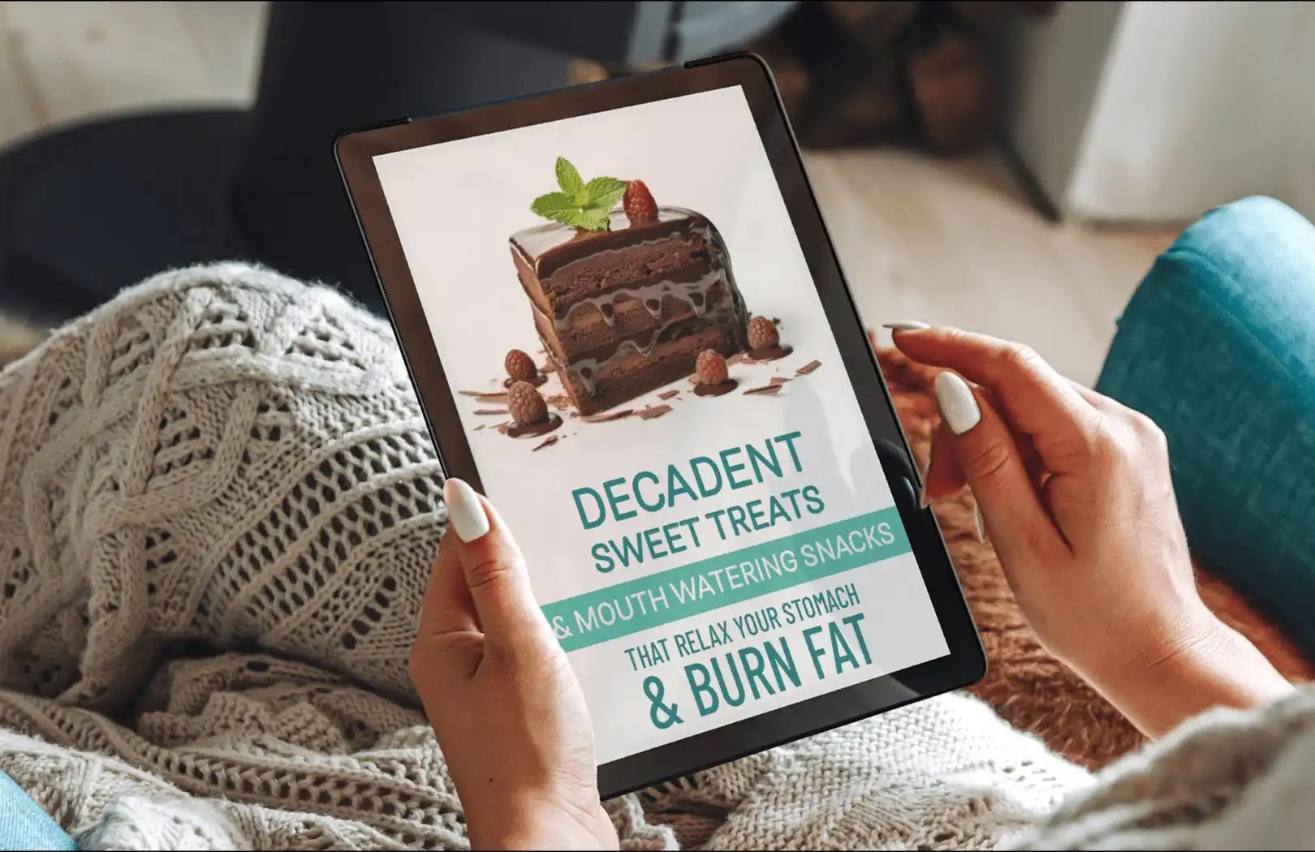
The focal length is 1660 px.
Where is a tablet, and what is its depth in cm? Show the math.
Location: (668, 408)
Edges: (505, 103), (831, 724)
Span in the image = sqrt((831 - 505)**2 + (724 - 103)**2) = 701 px
Physical span ~ 24.2 cm
Depth = focal length * physical span / span in the image = 1660 * 24.2 / 701 = 57.3 cm
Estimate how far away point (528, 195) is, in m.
0.576
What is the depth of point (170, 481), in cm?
59.1
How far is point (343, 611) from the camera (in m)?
0.596
